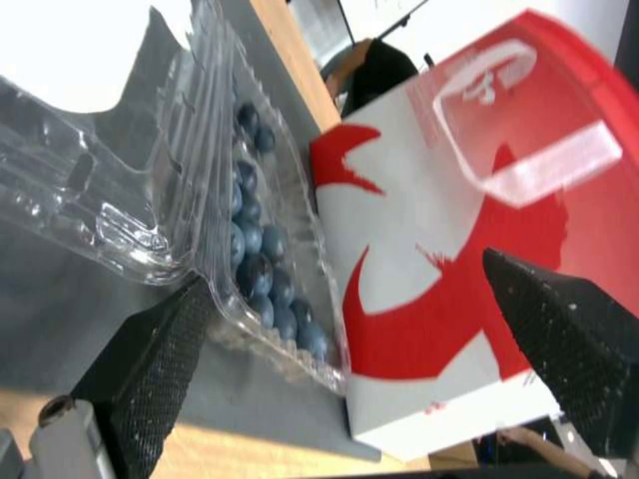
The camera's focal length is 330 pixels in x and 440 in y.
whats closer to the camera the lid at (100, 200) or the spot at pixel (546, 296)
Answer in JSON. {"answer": "spot at pixel (546, 296)"}
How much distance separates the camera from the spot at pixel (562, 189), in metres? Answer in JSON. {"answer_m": 0.256}
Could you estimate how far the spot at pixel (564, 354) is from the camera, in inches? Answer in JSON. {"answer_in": 3.2}
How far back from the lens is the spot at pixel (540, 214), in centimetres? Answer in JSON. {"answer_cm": 26.0}
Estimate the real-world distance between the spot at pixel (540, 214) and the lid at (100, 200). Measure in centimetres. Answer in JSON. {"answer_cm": 29.7}
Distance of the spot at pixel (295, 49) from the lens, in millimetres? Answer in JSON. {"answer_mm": 583}
